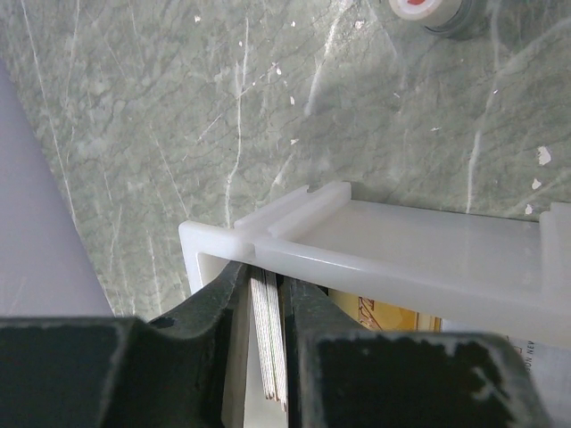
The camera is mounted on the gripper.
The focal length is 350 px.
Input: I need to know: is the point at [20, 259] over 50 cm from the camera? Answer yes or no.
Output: no
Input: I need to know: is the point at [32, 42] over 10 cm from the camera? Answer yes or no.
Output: yes
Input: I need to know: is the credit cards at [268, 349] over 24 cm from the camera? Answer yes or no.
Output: no
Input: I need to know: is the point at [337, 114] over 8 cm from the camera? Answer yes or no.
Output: yes
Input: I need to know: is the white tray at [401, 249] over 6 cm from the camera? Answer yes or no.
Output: yes
